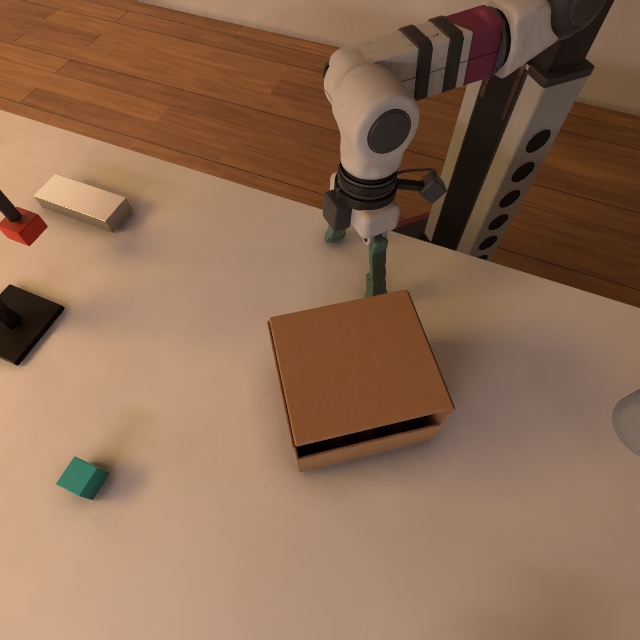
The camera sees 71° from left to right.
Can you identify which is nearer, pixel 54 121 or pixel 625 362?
pixel 625 362

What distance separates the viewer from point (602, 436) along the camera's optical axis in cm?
49.4

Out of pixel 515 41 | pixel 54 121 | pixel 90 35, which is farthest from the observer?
pixel 90 35

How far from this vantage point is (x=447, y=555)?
0.438 m

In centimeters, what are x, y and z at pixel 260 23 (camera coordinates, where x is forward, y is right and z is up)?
(243.4, -32.6, 162.3)

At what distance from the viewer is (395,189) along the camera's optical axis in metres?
0.482

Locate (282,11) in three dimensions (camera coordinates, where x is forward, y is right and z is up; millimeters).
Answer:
(2331, -197, 1618)

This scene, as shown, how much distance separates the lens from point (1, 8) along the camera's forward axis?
2.605 m

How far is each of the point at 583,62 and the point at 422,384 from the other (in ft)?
2.473

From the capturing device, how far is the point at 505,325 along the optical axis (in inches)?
22.22

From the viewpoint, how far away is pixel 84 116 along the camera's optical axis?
2109mm

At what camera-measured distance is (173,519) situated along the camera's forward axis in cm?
45.7

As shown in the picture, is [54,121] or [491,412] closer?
[491,412]

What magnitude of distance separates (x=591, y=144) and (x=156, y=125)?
1973 millimetres

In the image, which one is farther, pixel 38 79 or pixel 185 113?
pixel 38 79

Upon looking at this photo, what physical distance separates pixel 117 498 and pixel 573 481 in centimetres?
48.2

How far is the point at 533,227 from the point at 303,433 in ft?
5.473

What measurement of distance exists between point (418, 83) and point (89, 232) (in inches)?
19.34

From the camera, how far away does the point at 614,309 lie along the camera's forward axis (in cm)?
57.4

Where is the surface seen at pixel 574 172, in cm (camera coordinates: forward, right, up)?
(188.8, 108.1, 62.7)

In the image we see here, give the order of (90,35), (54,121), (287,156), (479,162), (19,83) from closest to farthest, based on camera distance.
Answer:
(479,162) < (287,156) < (54,121) < (19,83) < (90,35)

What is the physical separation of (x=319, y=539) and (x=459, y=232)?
0.964 m

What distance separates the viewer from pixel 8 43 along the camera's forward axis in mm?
2423
